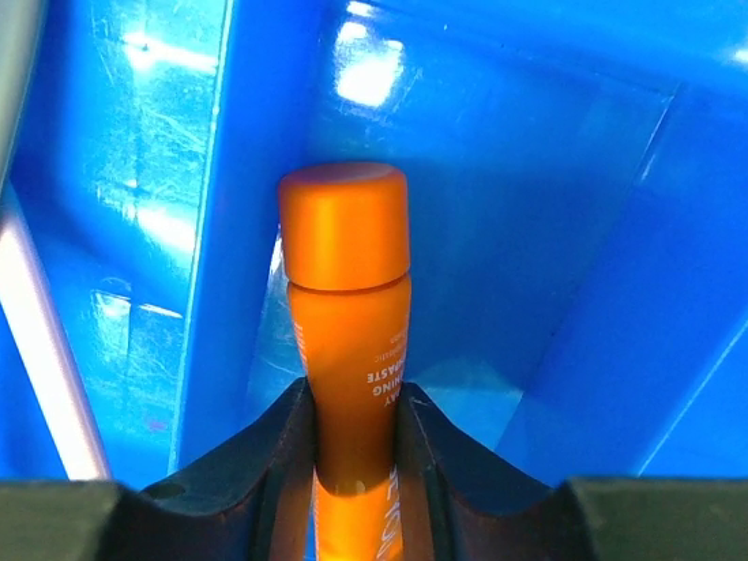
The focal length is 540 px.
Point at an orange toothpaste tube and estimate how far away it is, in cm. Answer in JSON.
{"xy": [345, 232], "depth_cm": 10.8}
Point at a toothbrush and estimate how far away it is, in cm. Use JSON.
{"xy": [21, 285], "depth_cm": 12.5}
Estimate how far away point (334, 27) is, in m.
0.114
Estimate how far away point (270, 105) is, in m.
0.100
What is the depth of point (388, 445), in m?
0.136
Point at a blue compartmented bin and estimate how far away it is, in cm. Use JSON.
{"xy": [600, 155], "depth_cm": 12.3}
